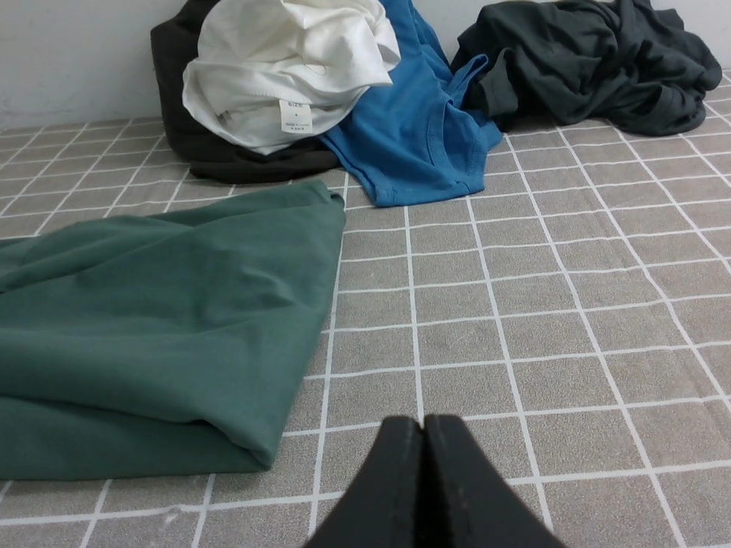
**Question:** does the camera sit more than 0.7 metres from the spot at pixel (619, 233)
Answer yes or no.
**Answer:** no

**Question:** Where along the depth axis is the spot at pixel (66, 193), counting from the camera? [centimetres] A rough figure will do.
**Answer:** 61 centimetres

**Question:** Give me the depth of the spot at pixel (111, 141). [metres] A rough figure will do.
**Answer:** 0.72 metres

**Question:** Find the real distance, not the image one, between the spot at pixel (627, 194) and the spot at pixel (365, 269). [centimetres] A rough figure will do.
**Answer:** 21 centimetres

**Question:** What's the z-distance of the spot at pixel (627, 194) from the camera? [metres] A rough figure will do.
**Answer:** 0.51 metres

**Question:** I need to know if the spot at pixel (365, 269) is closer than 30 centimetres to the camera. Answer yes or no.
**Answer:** no

